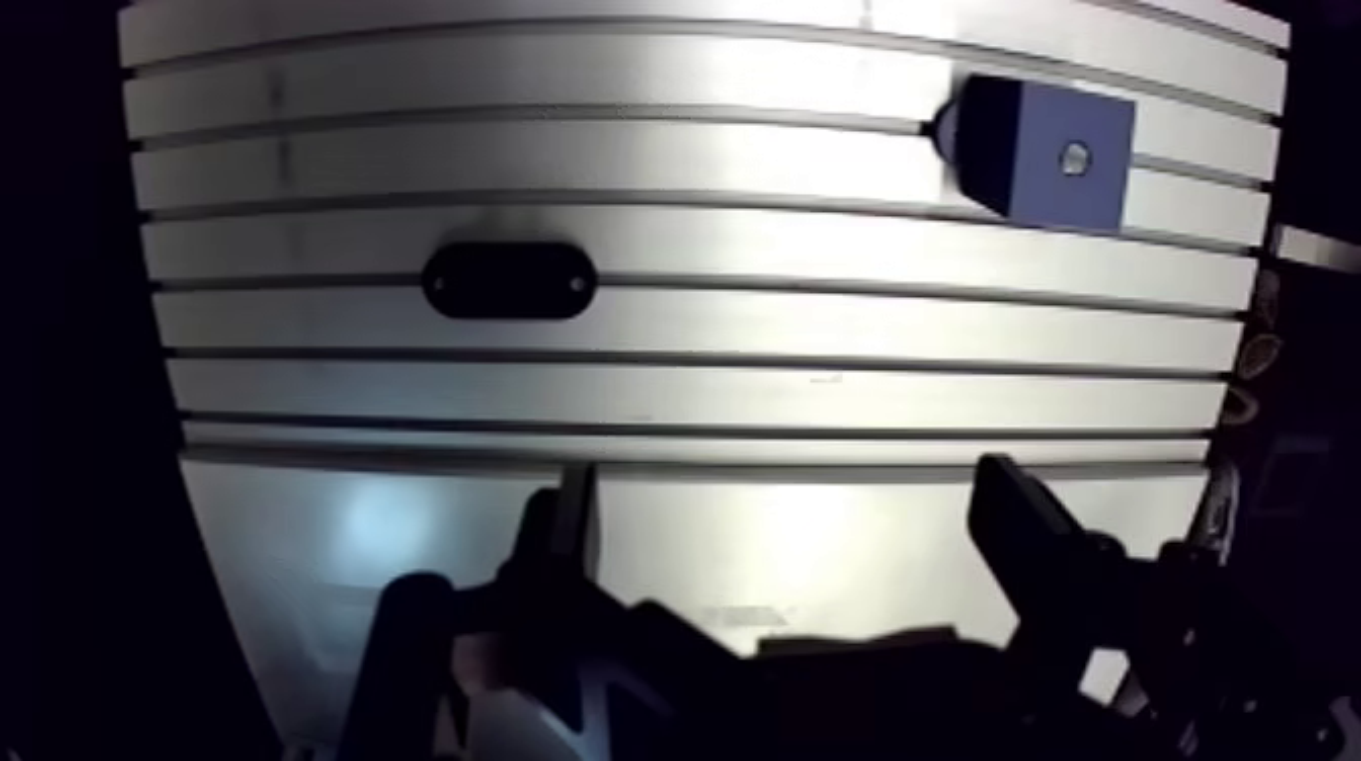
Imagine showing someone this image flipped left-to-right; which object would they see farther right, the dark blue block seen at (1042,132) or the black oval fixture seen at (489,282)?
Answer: the black oval fixture
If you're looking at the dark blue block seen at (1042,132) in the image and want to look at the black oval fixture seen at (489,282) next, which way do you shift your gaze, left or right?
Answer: left
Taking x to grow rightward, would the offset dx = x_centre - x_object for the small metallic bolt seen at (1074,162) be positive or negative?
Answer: negative
